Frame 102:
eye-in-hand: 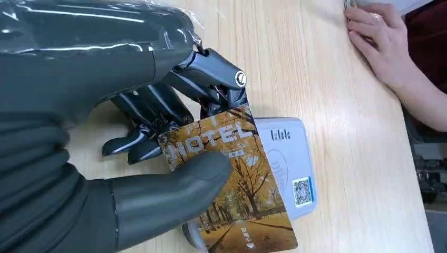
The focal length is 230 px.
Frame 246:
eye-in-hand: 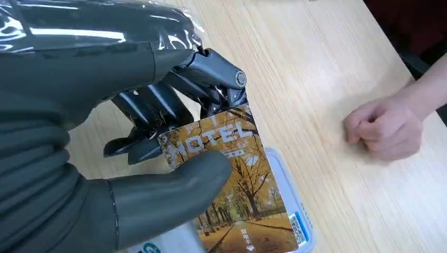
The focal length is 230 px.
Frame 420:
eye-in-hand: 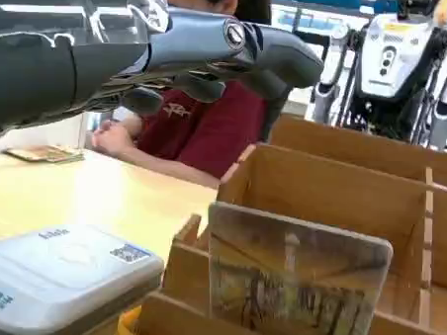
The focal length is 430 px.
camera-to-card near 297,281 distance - 12.7 cm
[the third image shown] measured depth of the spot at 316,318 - 13.1 cm
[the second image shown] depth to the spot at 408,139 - 23.2 cm
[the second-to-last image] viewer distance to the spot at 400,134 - 23.0 cm
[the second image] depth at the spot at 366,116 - 24.7 cm
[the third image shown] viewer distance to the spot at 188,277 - 17.1 cm
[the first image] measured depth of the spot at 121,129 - 15.6 cm
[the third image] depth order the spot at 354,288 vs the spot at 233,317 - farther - The spot at 233,317
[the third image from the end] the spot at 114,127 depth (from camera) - 15.4 cm
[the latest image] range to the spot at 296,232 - 11.9 cm
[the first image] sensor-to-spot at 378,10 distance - 33.7 cm
